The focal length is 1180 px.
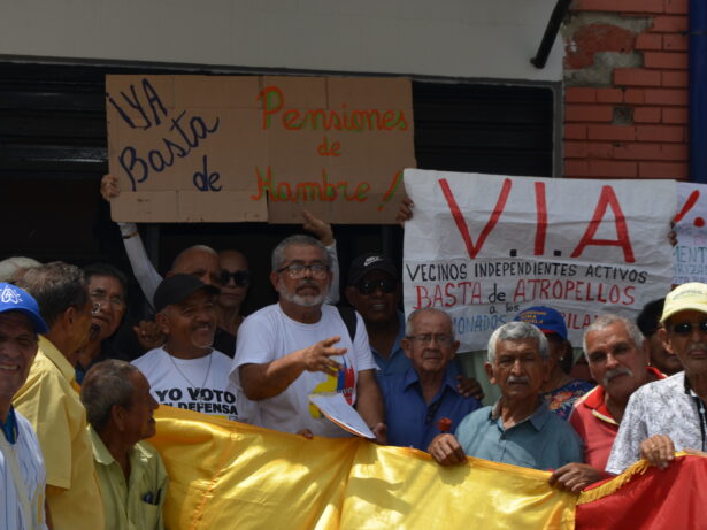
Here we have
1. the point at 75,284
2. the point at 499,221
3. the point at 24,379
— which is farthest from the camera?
the point at 499,221

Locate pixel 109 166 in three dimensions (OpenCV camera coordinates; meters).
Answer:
(-1.36, -0.55, 6.59)

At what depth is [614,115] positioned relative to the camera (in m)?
7.40

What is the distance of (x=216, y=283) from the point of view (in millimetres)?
6213

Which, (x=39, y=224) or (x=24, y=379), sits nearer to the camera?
(x=24, y=379)

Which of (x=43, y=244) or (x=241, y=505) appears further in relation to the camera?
(x=43, y=244)

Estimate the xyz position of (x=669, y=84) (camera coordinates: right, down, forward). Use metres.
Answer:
(1.97, -1.12, 7.41)

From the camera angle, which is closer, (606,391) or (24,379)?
(24,379)

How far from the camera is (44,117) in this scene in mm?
7055

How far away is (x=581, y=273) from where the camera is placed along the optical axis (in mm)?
6473

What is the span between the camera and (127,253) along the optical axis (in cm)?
694

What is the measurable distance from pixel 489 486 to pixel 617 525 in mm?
523

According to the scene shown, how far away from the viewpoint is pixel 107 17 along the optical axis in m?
6.89

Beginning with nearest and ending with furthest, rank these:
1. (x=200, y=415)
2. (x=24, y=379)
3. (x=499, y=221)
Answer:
(x=24, y=379), (x=200, y=415), (x=499, y=221)

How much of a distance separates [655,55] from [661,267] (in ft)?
5.33

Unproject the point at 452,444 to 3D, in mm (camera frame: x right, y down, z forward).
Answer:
(403, 731, 4831)

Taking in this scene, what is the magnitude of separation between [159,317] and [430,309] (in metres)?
1.31

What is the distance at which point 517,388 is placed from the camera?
4.91 m

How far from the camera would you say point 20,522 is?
135 inches

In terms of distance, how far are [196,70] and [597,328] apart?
3.00m

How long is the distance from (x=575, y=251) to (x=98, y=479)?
3.07 m

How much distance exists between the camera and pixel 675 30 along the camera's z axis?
24.3 ft

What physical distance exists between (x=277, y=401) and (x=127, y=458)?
2.56 ft
